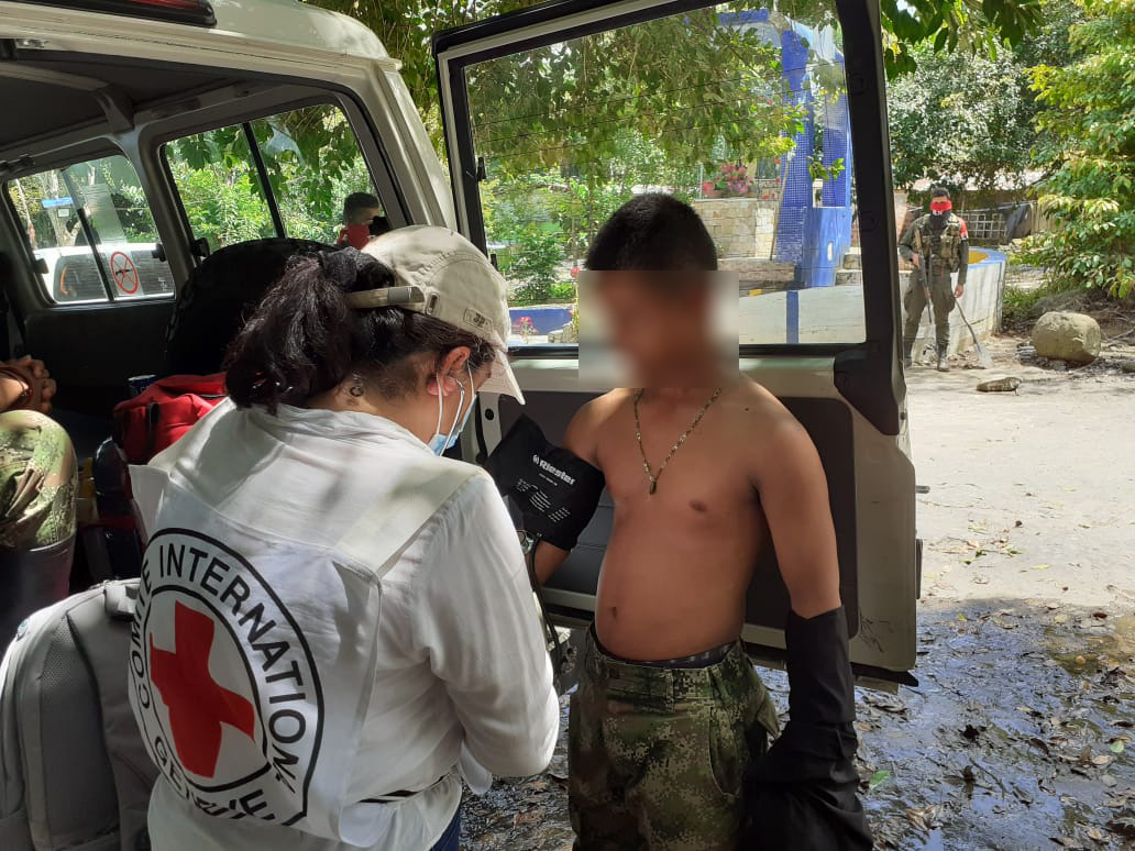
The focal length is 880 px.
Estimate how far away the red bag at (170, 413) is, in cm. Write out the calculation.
Edges: (120, 449), (223, 373)
Real size ≈ 30.9 cm
Size in the image = √((223 - 120)² + (449 - 373)²) = 128 px
Depth = focal length · real size / size in the image = 880 · 30.9 / 128 = 212.4 cm
